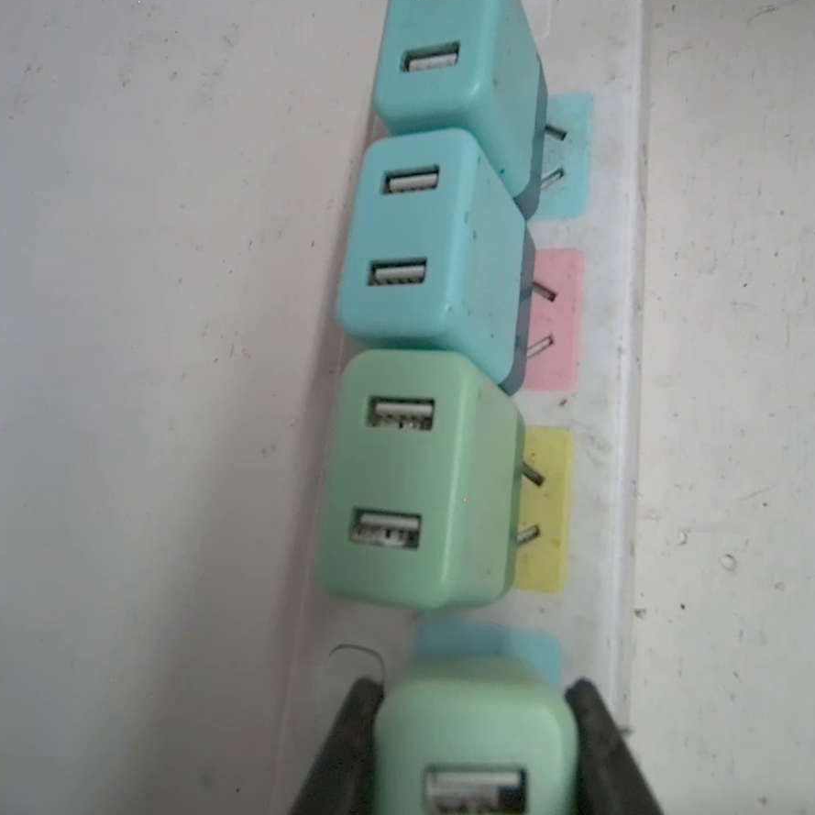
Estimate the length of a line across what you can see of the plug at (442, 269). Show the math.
Actual size ~ 4.0 cm
Edges: (428, 348), (467, 132)
Apparent size = sqrt((467 - 428)**2 + (348 - 132)**2) = 219 px
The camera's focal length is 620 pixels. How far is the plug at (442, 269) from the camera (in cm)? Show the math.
Distance = focal length * actual size / apparent size = 620 * 4.0 / 219 = 11.3 cm
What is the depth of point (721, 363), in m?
0.16
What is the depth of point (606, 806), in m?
0.07
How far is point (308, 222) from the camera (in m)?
0.22
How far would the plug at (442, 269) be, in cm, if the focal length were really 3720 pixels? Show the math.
Distance = focal length * actual size / apparent size = 3720 * 4.0 / 219 = 67.9 cm
